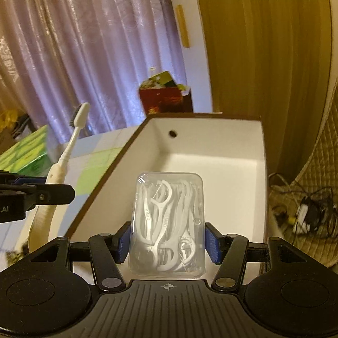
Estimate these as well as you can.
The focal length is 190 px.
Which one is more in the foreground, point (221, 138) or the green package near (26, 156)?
Point (221, 138).

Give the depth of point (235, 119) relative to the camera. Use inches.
Roughly 14.4 in.

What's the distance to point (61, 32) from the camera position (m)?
Roughly 0.975 m.

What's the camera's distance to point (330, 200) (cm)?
Roughly 52.8 cm.

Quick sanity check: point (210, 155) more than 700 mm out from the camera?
No.

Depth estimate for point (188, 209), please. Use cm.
Roughly 13.4 cm.

